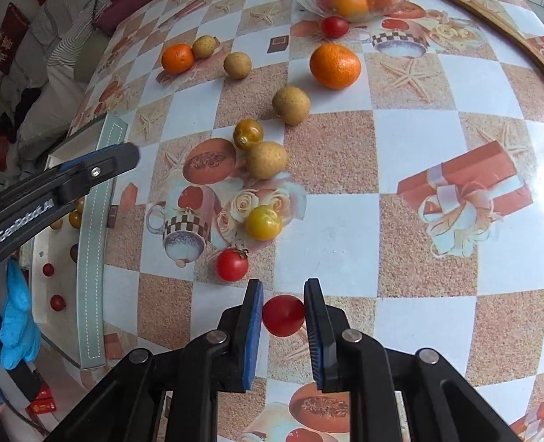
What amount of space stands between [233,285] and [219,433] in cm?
12.6

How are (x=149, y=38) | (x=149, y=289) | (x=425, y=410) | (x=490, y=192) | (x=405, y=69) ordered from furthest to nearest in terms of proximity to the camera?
1. (x=149, y=38)
2. (x=149, y=289)
3. (x=405, y=69)
4. (x=490, y=192)
5. (x=425, y=410)

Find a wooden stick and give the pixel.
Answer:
(526, 48)

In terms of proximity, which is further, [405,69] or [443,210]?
[405,69]

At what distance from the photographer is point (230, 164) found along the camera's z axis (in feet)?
0.640

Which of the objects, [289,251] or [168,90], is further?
[168,90]

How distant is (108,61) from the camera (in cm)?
37.4

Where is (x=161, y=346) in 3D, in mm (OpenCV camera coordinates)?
(-96, 108, 188)

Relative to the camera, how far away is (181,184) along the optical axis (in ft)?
0.689

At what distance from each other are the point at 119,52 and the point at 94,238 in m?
0.396

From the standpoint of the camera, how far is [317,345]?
73mm

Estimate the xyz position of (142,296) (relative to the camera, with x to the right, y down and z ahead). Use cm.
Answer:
(-11.8, 6.8, 20.5)

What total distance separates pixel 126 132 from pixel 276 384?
0.306 m

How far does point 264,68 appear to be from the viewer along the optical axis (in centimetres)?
20.6

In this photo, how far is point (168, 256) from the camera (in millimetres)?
201

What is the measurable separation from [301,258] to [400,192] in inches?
2.97

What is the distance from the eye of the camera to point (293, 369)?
0.147 metres

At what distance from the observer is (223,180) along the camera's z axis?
194 millimetres
